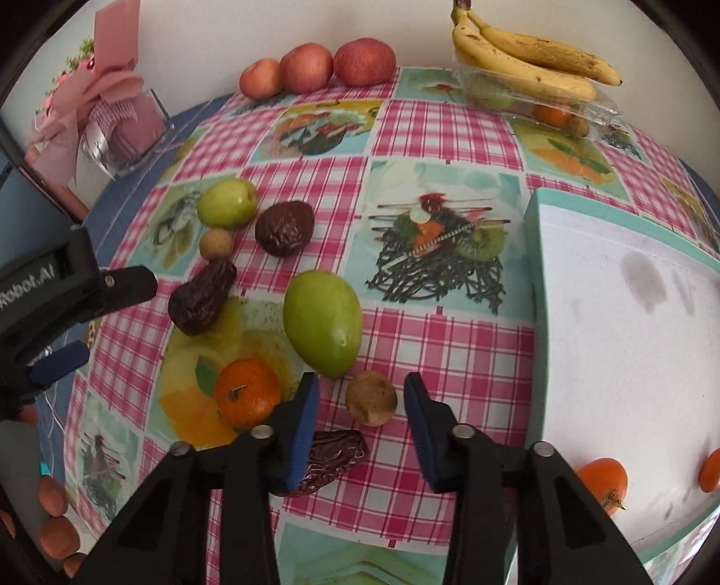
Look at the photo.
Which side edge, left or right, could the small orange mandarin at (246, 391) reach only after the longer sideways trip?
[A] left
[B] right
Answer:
B
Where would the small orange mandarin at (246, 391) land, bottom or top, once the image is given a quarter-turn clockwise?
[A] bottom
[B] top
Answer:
B
